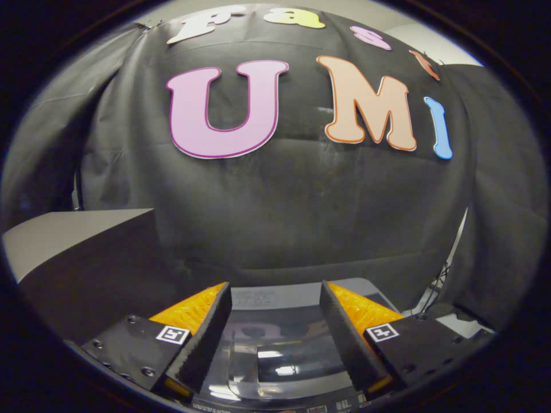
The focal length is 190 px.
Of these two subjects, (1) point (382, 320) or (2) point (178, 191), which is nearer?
(1) point (382, 320)

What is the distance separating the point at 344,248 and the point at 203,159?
34.2 cm

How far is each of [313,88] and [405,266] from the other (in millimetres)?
525

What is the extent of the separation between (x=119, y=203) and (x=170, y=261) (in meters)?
0.195

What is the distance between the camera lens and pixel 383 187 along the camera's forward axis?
0.340 m

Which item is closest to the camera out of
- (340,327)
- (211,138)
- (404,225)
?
(340,327)

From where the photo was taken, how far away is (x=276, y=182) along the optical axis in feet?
1.082

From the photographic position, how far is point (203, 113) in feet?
0.991

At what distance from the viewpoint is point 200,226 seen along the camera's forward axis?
33.9 centimetres

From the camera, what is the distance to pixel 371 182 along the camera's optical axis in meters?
0.336

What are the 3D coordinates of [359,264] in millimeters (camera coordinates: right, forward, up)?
(187, 371, -147)

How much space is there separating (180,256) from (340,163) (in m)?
0.385

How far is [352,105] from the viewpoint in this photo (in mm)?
305

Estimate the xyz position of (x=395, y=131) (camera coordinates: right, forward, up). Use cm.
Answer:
(25.9, 32.0, 19.2)

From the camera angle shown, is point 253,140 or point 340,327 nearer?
point 340,327

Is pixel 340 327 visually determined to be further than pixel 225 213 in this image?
No

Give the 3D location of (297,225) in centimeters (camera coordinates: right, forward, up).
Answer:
(4.1, 34.5, -3.9)

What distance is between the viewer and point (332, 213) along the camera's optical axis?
0.344 metres

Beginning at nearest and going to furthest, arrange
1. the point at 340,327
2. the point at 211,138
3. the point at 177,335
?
the point at 177,335
the point at 340,327
the point at 211,138

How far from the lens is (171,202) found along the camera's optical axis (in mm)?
329

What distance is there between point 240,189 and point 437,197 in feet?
1.594

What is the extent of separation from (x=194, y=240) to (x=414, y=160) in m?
0.522

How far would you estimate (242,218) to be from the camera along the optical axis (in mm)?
339
